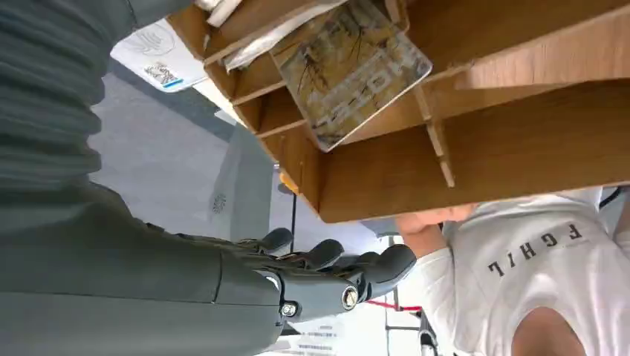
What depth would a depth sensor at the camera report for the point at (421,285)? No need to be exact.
Around 75 centimeters.

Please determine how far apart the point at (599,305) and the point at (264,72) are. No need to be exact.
Around 79 centimeters.

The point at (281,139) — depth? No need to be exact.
Around 22 centimeters.

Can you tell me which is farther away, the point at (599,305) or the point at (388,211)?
The point at (599,305).

